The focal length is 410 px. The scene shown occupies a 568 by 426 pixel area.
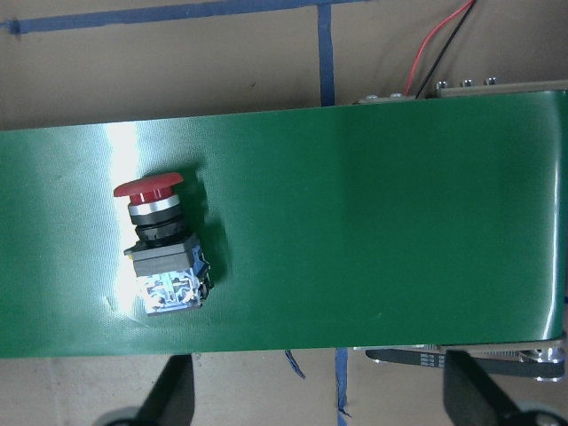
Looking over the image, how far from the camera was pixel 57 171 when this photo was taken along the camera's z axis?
25.8cm

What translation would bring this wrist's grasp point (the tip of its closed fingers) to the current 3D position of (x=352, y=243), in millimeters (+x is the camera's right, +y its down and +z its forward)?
(29, -39, 94)

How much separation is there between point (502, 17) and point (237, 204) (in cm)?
23.1

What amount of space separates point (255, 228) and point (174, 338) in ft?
0.298

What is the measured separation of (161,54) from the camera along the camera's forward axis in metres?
0.309

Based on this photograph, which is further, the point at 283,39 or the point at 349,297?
the point at 283,39

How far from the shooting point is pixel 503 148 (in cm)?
24.2

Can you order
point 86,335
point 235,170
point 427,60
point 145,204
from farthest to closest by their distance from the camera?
point 427,60
point 86,335
point 235,170
point 145,204

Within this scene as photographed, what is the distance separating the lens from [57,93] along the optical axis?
1.043 feet

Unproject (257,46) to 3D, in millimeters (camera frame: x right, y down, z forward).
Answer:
(-21, -123, 305)

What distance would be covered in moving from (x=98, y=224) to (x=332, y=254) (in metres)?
0.148

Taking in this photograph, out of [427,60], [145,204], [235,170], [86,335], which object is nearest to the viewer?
[145,204]

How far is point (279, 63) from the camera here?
30.5 centimetres

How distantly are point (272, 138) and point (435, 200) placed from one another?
105mm

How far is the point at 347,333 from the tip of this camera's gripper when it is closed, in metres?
0.107

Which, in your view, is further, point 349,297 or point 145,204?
point 349,297

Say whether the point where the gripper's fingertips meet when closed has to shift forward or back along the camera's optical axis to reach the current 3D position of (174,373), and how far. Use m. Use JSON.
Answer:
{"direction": "back", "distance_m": 0.031}

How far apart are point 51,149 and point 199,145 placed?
0.306 ft

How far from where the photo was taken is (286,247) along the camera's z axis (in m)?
0.257

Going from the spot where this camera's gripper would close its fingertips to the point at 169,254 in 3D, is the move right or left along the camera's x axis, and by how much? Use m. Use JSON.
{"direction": "left", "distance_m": 0.078}

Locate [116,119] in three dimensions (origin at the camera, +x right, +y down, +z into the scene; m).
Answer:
(-0.130, -0.072, 0.318)

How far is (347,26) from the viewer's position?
0.299 m

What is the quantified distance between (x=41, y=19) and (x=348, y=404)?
39.1cm

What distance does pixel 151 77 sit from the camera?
1.024 feet

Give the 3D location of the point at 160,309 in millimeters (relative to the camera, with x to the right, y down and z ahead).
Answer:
(-75, 58, 247)

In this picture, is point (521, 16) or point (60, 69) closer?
point (521, 16)

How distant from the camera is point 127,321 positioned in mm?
270
